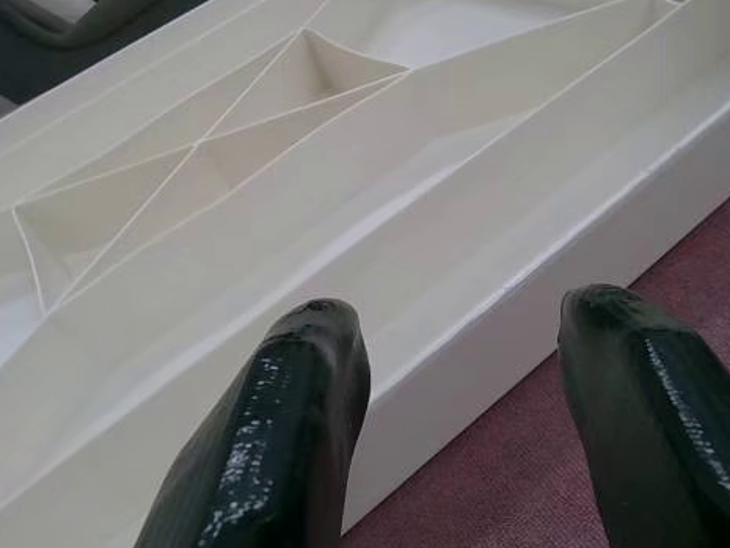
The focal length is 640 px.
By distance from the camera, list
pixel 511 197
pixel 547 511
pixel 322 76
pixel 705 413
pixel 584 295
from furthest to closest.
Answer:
pixel 322 76 → pixel 511 197 → pixel 547 511 → pixel 584 295 → pixel 705 413

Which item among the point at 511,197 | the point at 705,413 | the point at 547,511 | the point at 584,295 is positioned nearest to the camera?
the point at 705,413

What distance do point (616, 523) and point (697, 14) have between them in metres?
0.163

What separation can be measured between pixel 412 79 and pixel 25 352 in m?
0.140

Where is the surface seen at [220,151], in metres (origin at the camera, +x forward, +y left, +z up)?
(0.230, 0.051, 0.044)

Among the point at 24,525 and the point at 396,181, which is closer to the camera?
the point at 24,525

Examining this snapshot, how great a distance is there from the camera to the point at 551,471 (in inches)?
5.19

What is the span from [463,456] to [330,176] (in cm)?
10.4

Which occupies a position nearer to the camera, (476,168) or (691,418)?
(691,418)

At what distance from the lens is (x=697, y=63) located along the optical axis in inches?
7.42

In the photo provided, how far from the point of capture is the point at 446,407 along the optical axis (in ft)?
0.448

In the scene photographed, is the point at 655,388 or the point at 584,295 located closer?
the point at 655,388

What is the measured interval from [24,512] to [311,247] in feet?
0.342

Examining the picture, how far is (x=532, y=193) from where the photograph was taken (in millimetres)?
177

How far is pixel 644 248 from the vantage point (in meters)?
0.146

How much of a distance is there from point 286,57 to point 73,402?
154 millimetres

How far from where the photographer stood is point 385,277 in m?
0.166

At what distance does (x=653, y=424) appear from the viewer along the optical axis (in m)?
0.064

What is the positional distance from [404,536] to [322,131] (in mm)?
123

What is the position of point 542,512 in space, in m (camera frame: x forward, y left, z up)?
(0.128, -0.036, -0.048)

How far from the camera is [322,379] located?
0.071 meters

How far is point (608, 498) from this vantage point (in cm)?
7.9

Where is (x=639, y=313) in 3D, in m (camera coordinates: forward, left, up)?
(0.077, -0.034, -0.005)
